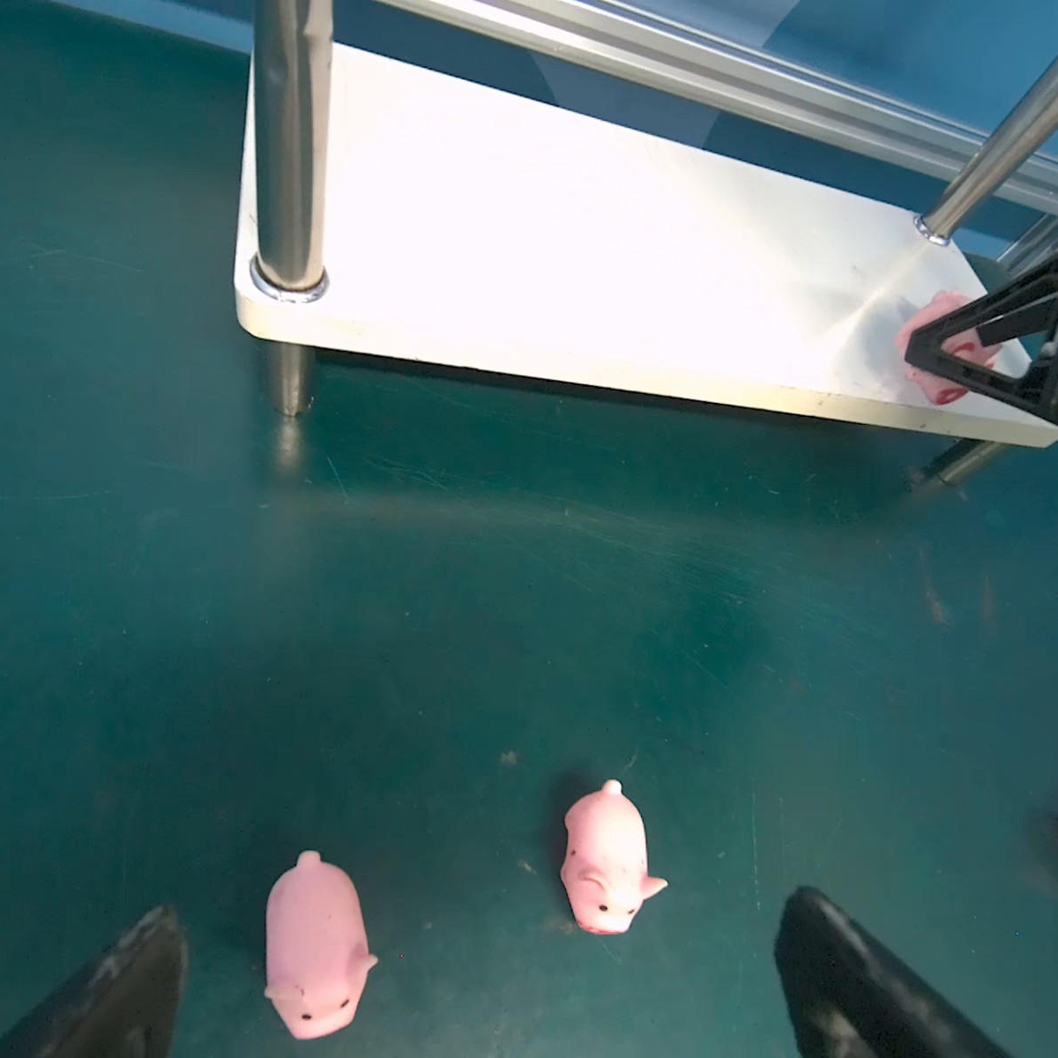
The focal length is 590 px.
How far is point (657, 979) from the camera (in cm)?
22.7
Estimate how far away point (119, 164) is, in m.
0.32
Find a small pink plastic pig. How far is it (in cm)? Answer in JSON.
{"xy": [322, 960], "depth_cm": 17.9}
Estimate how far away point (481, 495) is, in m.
0.30
